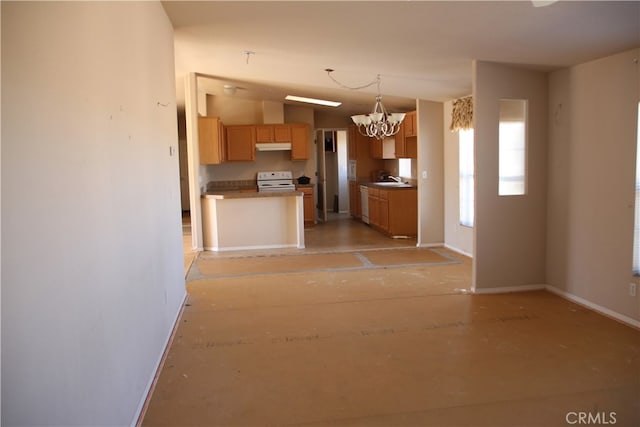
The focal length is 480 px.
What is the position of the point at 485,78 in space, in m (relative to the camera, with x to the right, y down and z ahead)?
(1.62, -1.32, 4.66)

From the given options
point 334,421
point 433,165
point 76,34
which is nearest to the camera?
point 76,34

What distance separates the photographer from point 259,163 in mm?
10055

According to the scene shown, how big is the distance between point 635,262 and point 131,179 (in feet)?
12.8

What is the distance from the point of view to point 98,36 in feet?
7.16

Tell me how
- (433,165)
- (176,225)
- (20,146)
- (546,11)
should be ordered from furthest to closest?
(433,165)
(176,225)
(546,11)
(20,146)

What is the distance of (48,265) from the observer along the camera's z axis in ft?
5.06

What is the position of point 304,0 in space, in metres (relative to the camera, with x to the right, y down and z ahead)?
(-0.11, -1.46, 3.27)

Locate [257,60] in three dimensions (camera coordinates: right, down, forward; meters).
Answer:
(-0.73, -1.78, 5.57)

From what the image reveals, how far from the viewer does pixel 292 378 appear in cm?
310

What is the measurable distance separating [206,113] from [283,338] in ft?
22.0

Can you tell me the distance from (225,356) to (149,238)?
1028 mm

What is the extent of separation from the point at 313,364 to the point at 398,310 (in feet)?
4.48

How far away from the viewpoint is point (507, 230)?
4.92 meters

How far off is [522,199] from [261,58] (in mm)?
3227

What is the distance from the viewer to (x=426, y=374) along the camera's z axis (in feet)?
10.2

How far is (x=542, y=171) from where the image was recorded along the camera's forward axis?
493 cm

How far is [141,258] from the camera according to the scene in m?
2.88

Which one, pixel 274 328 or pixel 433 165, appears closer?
pixel 274 328

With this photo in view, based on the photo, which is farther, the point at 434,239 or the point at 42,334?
the point at 434,239

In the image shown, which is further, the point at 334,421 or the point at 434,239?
the point at 434,239

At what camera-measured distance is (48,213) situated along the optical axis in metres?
1.56

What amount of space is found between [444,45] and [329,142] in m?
7.78
